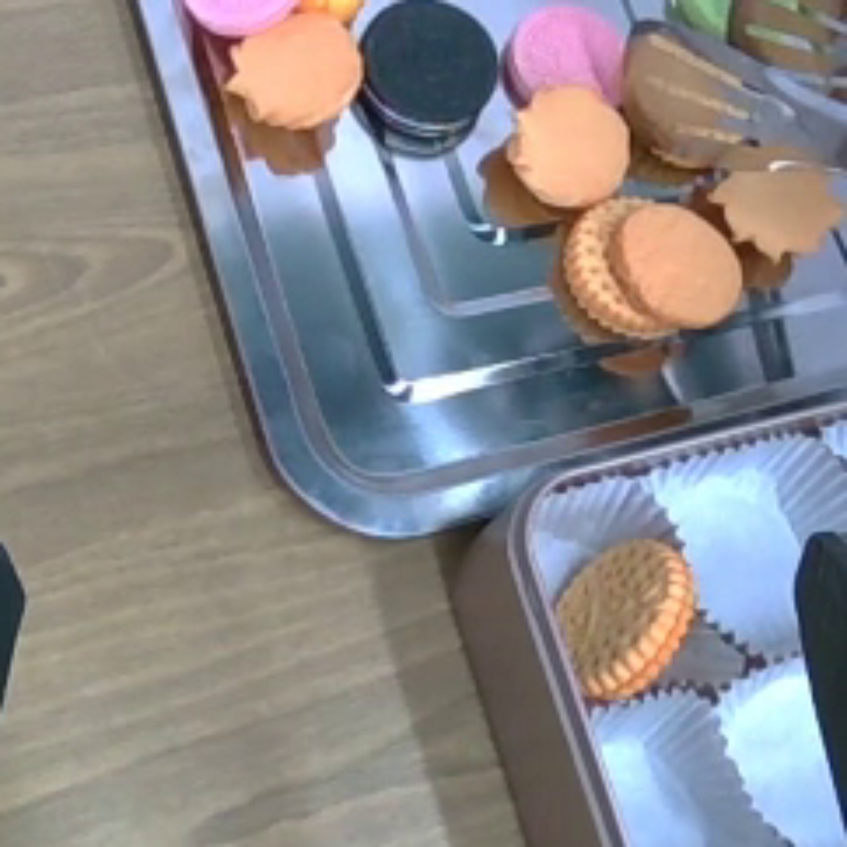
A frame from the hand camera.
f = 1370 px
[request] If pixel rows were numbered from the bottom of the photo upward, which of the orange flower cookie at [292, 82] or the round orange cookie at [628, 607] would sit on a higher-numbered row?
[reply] The orange flower cookie
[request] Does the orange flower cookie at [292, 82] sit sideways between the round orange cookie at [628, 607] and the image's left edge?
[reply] Yes
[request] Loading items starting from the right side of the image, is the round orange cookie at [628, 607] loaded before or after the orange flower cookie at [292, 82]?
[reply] Before
